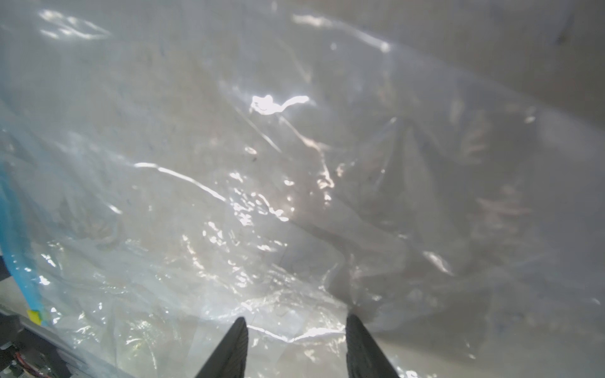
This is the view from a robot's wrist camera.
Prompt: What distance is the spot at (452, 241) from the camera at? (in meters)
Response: It's about 0.064 m away.

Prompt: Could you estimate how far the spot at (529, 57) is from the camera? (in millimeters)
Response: Somewhere near 45 mm.

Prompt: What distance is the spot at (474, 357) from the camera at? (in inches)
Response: I'd say 3.1 in.

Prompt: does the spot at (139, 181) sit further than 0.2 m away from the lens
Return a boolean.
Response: False

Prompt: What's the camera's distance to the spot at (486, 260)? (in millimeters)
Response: The depth is 63 mm.

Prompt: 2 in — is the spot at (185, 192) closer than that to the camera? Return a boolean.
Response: False

